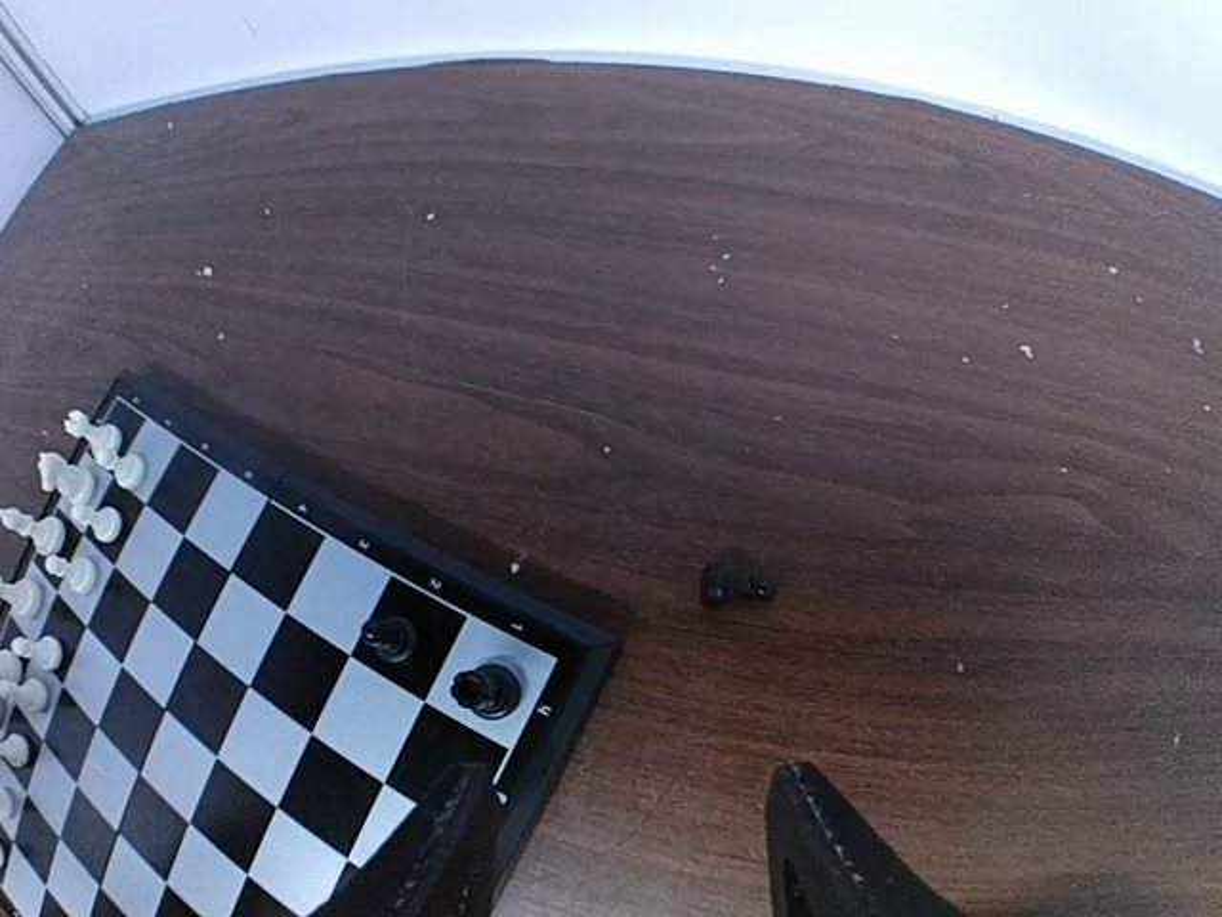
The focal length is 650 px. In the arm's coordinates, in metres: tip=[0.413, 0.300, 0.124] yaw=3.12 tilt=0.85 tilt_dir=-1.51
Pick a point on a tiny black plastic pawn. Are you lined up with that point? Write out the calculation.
Tiny black plastic pawn: pixel (722, 583)
Going straight down, the gripper lands at: (666, 765)
Error right in the image: about 0.021 m
Error up in the image: about 0.060 m
Image right, in the arm's axes = (cos(yaw), sin(yaw)) = (cos(3.12), sin(3.12)) = (-1.000, 0.022)
Image up, in the arm's axes = (-sin(yaw), cos(yaw)) = (-0.022, -1.000)
Move = error right * image right + error up * image up = 0.021 * (-1.000, 0.022) + 0.060 * (-0.022, -1.000) = (-0.022, -0.060) m
Goal = tip + move = (0.413, 0.300) + (-0.022, -0.060) = (0.391, 0.240) m
Distance to move = sqrt((-0.022)^2 + (-0.060)^2) = 0.064 m
Lined up (within 0.02 m)? 0.064 >= 0.02, so no
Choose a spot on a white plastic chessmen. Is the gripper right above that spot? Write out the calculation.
White plastic chessmen: pixel (79, 572)
Going straight down, the gripper lands at: (666, 765)
Error right in the image: about -0.249 m
Error up in the image: about 0.057 m
Image right, in the arm's axes = (cos(yaw), sin(yaw)) = (cos(3.12), sin(3.12)) = (-1.000, 0.022)
Image up, in the arm's axes = (-sin(yaw), cos(yaw)) = (-0.022, -1.000)
Move = error right * image right + error up * image up = -0.249 * (-1.000, 0.022) + 0.057 * (-0.022, -1.000) = (0.248, -0.062) m
Goal = tip + move = (0.413, 0.300) + (0.248, -0.062) = (0.661, 0.238) m
Distance to move = sqrt(0.248^2 + (-0.062)^2) = 0.256 m
Lined up (within 0.02 m)? 0.256 >= 0.02, so no
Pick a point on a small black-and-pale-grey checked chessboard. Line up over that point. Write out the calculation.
Small black-and-pale-grey checked chessboard: pixel (231, 753)
Going straight down, the gripper lands at: (666, 765)
Error right in the image: about -0.153 m
Error up in the image: about -0.006 m
Image right, in the arm's axes = (cos(yaw), sin(yaw)) = (cos(3.12), sin(3.12)) = (-1.000, 0.022)
Image up, in the arm's axes = (-sin(yaw), cos(yaw)) = (-0.022, -1.000)
Move = error right * image right + error up * image up = -0.153 * (-1.000, 0.022) + (-0.006) * (-0.022, -1.000) = (0.153, 0.003) m
Goal = tip + move = (0.413, 0.300) + (0.153, 0.003) = (0.566, 0.303) m
Distance to move = sqrt(0.153^2 + 0.003^2) = 0.153 m
Lined up before moving (within 0.02 m)? 0.153 >= 0.02, so no
